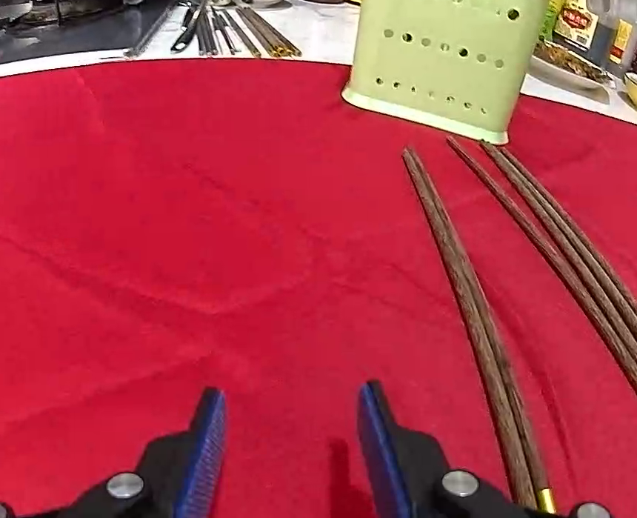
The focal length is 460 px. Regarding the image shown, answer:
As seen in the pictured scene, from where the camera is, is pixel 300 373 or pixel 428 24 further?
pixel 428 24

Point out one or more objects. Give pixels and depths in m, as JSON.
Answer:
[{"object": "red cloth", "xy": [69, 273], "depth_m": 0.189}, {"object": "green perforated utensil holder", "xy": [443, 43], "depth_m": 0.307}]

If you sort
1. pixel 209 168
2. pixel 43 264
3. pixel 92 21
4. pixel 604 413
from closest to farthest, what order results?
pixel 604 413, pixel 43 264, pixel 209 168, pixel 92 21

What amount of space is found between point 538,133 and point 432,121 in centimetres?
12.3

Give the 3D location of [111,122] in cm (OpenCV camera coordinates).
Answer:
(-14.7, -10.1, 29.6)

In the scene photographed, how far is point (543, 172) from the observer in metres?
0.325

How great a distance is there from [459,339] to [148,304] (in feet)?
0.443

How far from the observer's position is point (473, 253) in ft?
0.778

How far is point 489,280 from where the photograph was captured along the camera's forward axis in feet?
0.734

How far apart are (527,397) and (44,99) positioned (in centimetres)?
40.1

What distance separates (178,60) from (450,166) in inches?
10.80

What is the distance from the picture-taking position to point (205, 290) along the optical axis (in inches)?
7.60

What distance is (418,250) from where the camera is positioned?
23.2 centimetres

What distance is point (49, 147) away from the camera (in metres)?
0.267

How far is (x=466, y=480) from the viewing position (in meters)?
0.075

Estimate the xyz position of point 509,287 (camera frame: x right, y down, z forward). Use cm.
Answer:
(9.9, 1.3, 22.2)

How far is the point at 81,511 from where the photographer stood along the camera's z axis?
0.062 meters

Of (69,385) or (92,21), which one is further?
(92,21)
